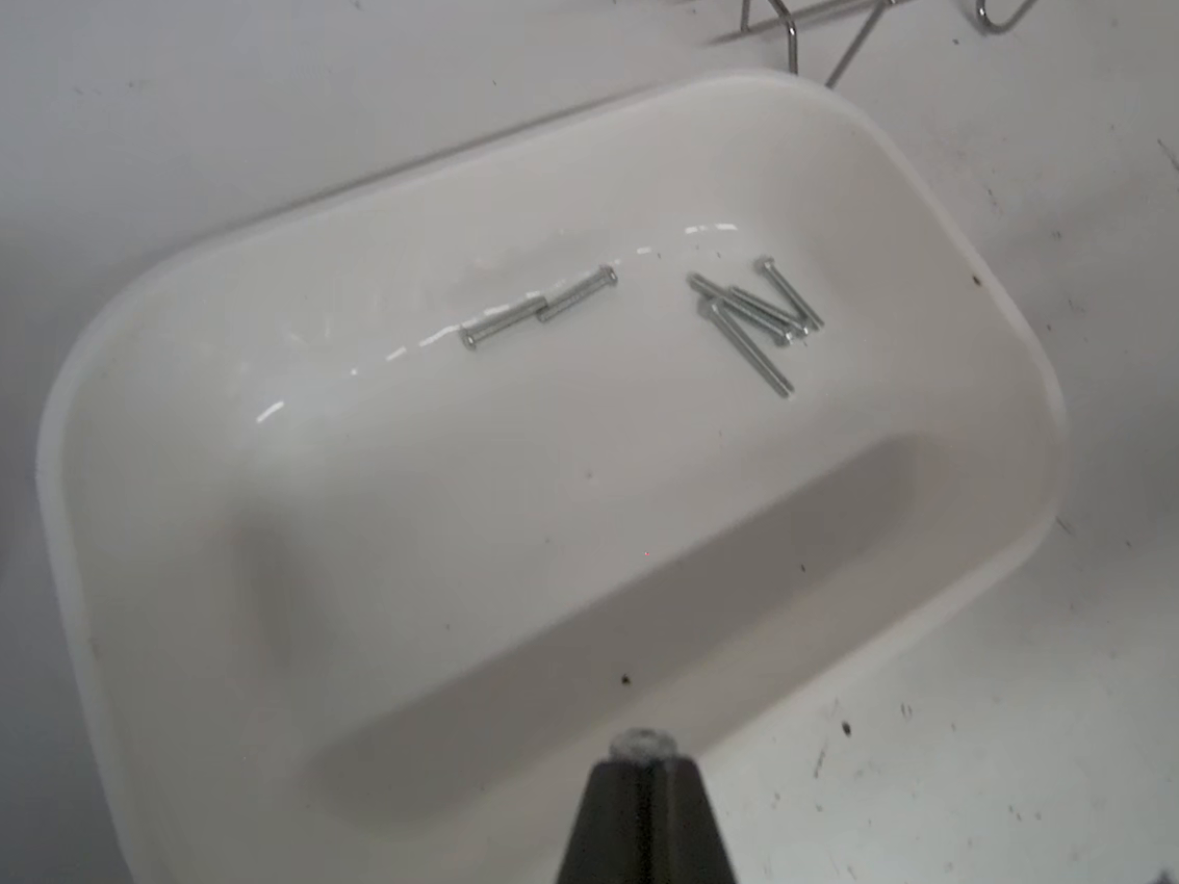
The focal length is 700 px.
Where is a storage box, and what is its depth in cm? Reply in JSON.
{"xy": [522, 536], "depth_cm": 22.7}
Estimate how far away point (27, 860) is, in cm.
18.3
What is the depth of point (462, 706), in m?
0.207
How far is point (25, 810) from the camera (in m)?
0.186
